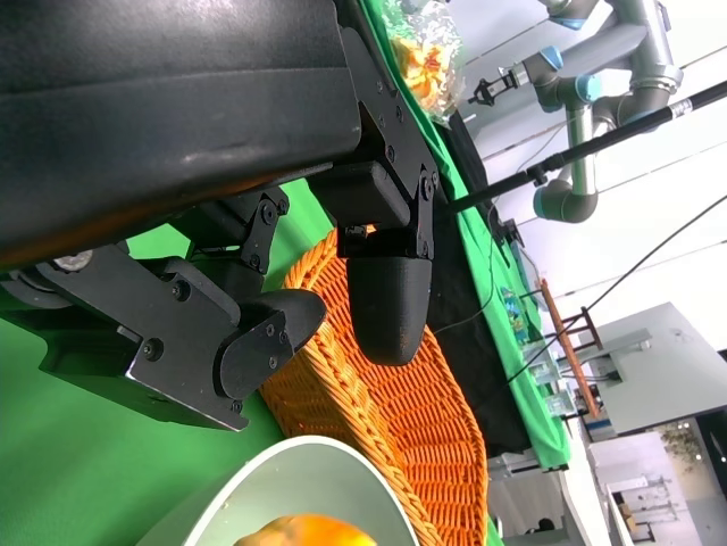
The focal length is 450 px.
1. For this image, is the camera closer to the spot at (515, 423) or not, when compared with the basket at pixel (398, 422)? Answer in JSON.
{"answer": false}
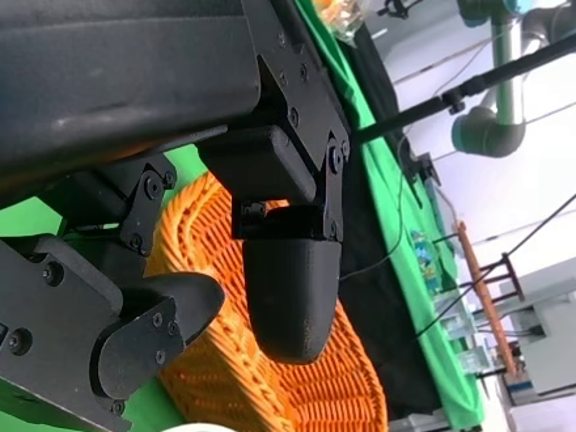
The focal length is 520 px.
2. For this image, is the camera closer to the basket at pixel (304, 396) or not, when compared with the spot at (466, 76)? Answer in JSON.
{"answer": true}
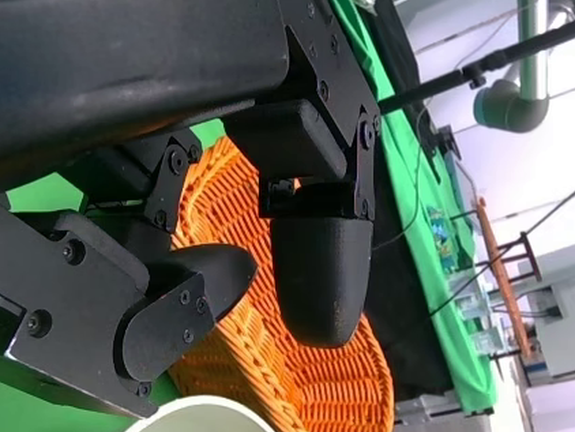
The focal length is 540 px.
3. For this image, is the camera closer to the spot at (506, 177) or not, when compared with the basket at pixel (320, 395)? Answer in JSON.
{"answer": false}
